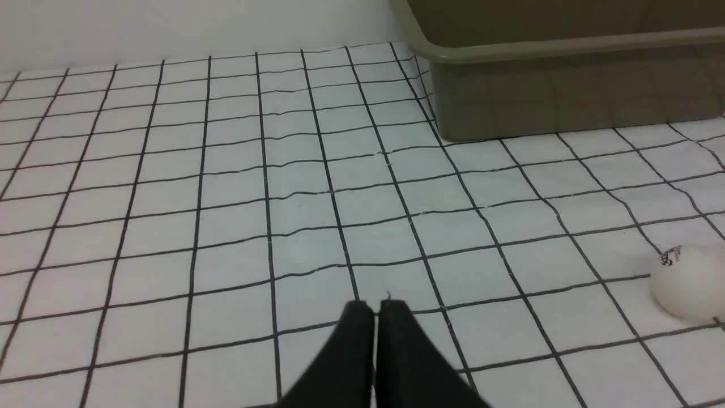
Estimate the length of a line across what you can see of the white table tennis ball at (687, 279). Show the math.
Actual size: about 4.0 cm
Opposite edges: (687, 245), (687, 319)
Size in the image = 319 - 245 = 74 px
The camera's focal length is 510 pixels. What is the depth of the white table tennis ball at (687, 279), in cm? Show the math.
Depth = focal length * actual size / size in the image = 510 * 4.0 / 74 = 27.6 cm
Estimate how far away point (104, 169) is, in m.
0.400
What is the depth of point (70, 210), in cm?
36.4
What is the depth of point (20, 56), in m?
0.518
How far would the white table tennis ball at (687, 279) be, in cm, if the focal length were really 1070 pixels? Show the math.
Depth = focal length * actual size / size in the image = 1070 * 4.0 / 74 = 57.8 cm
